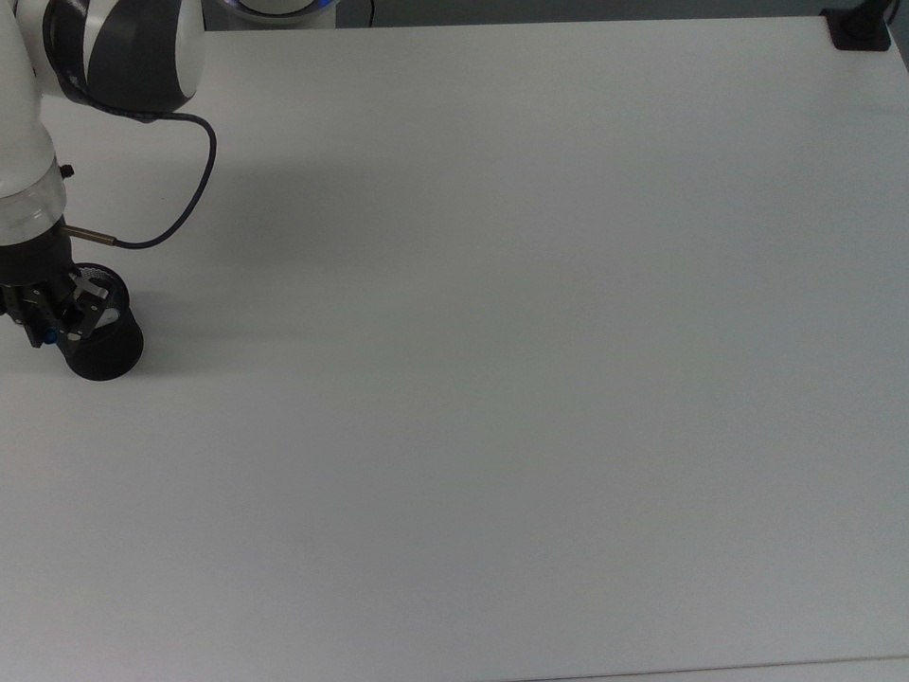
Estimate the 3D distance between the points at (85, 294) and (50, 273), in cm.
4.3
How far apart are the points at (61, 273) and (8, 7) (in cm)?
22.2
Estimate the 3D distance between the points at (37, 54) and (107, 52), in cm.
5.1
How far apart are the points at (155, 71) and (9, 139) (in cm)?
10.4
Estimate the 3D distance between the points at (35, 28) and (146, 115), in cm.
8.9
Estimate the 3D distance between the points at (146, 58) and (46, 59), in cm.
7.0
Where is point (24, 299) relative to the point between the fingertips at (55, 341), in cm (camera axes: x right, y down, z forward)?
-0.8, -3.6, -5.5
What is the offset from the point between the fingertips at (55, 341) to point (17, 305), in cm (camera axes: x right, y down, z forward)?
-0.9, -3.1, -6.7
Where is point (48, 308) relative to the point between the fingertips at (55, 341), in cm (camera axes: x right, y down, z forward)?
2.1, -2.8, -7.7
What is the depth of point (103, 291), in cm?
70.2
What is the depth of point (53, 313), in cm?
71.0
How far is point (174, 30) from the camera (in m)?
0.560
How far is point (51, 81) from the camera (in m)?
0.582
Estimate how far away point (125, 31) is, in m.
0.551
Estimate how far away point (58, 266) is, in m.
0.665
